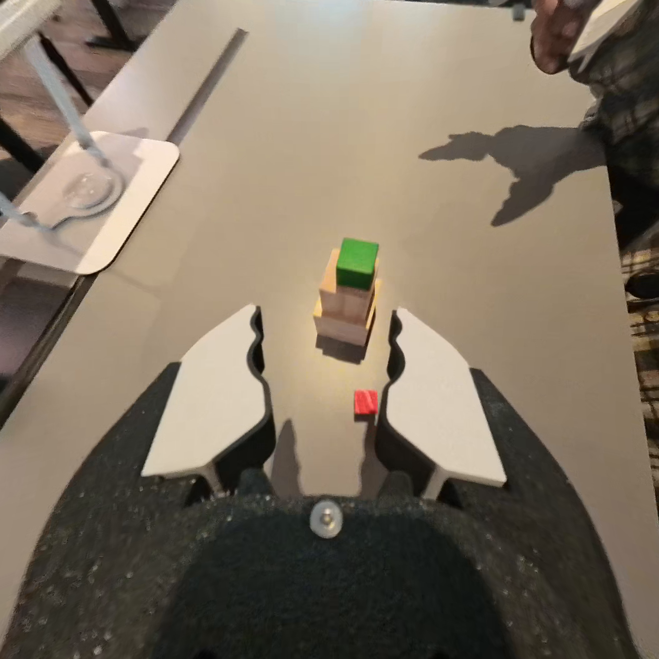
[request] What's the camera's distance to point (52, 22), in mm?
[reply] 1985 millimetres
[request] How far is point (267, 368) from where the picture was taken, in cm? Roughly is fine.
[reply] 28 centimetres
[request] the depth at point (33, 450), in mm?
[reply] 258 millimetres
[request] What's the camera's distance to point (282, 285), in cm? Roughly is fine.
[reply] 31 centimetres
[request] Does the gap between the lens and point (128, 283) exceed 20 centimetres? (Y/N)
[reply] Y
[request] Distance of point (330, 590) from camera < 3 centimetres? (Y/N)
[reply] N
